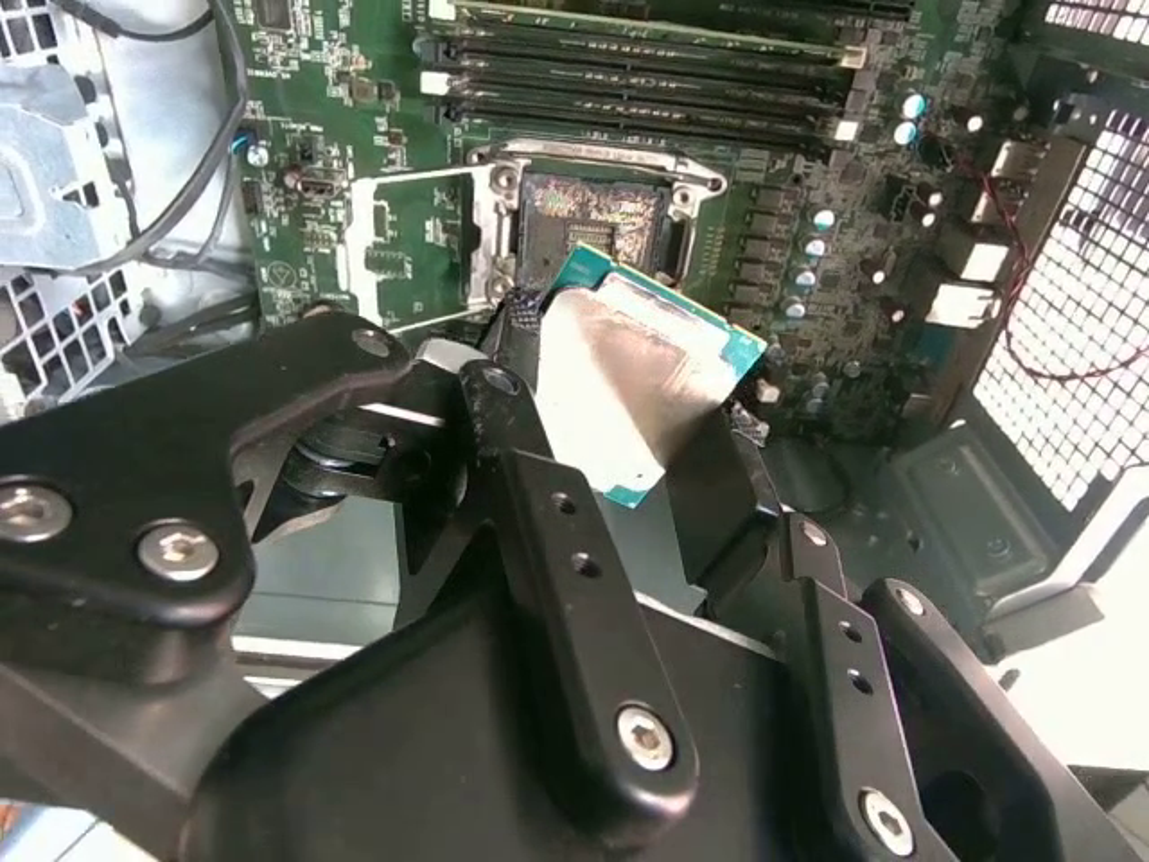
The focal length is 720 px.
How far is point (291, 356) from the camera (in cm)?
9.2
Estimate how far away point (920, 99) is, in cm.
25.5
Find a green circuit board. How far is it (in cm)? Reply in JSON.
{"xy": [381, 90], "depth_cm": 26.6}
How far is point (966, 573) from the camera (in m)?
0.248
